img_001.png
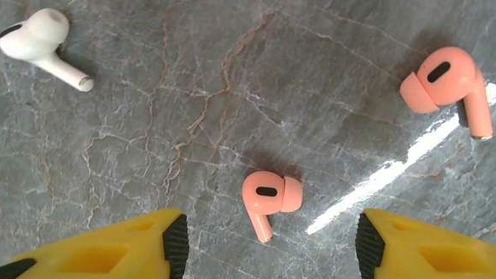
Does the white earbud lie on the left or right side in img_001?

left

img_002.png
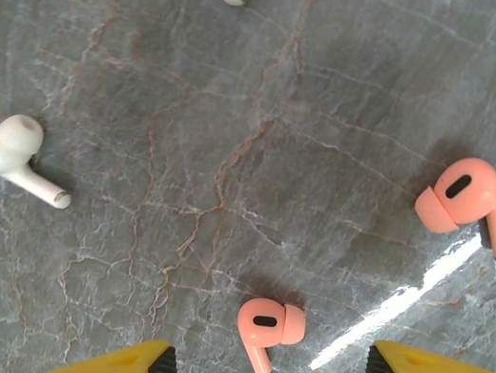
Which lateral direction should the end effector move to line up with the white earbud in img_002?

left

